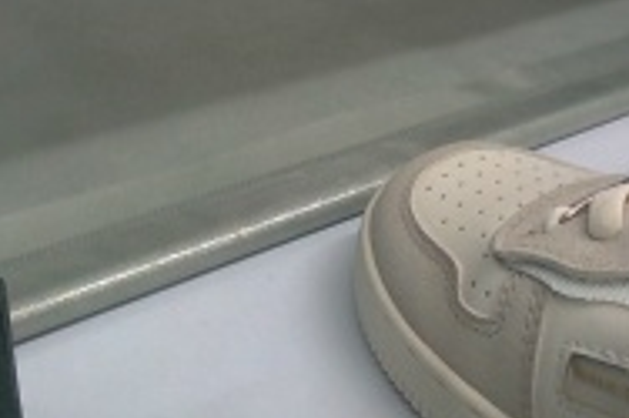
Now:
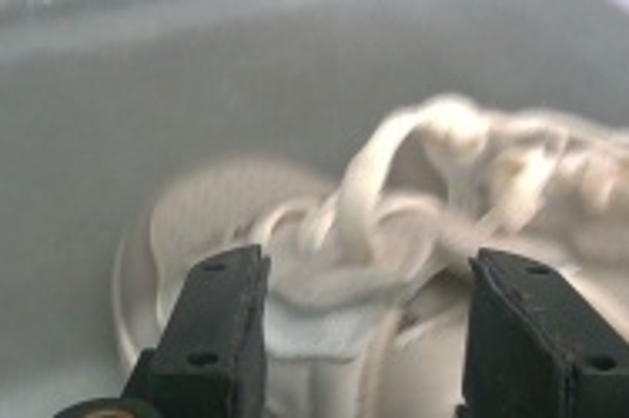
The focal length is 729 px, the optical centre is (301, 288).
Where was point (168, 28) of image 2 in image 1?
out of view
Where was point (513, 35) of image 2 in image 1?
out of view
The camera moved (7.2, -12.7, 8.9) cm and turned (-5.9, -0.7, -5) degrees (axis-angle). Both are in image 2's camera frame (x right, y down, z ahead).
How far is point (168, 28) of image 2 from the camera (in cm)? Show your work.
In image 1: out of view, so can't triangulate
Estimated depth: about 28.4 cm
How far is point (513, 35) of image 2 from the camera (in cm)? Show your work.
In image 1: out of view, so can't triangulate
Estimated depth: about 30.4 cm
